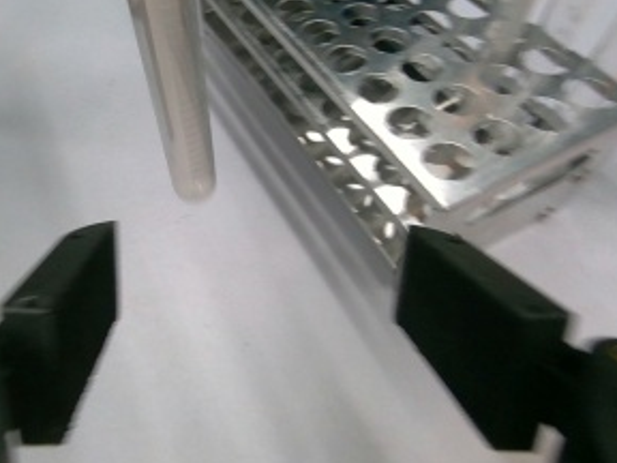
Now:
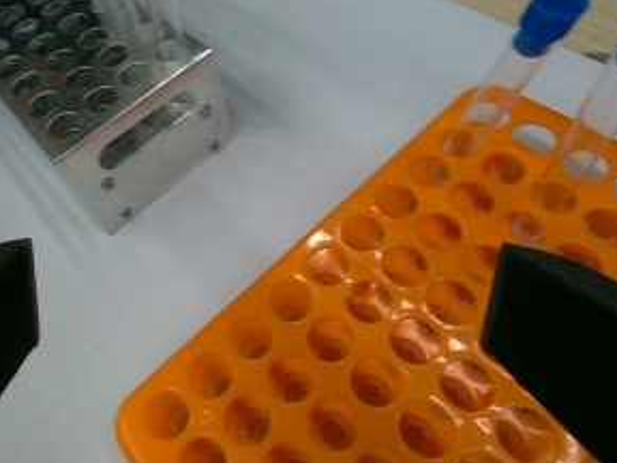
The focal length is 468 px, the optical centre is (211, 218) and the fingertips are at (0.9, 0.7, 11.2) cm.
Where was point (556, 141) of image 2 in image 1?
out of view
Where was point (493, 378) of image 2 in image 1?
out of view
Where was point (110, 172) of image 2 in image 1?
[467, 227]
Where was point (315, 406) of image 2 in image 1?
out of view
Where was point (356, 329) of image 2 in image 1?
out of view
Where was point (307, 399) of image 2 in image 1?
out of view
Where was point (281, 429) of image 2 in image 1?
out of view
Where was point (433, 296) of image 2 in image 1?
out of view
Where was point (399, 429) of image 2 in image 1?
out of view
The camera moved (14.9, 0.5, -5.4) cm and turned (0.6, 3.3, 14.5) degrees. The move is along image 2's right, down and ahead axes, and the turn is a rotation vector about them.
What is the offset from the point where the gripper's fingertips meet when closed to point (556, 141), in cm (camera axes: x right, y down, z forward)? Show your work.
In image 1: out of view, so can't triangulate
Estimated depth ≈ 20.9 cm
Right of the camera ≈ 15.6 cm
Down from the camera ≈ -3.5 cm
Offset = (right, down, depth) - fingertips = (15.6, -3.5, 20.9) - (0.9, 0.7, 11.2) = (14.7, -4.2, 9.7) cm
Would closing now pinch that exact spot? no
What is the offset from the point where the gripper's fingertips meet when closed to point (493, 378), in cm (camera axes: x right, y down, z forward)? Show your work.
In image 1: out of view, so can't triangulate
Estimated depth ≈ 16.7 cm
Right of the camera ≈ 10.2 cm
Down from the camera ≈ 5.8 cm
Offset = (right, down, depth) - fingertips = (10.2, 5.8, 16.7) - (0.9, 0.7, 11.2) = (9.3, 5.1, 5.5) cm
Would closing now pinch that exact spot? no
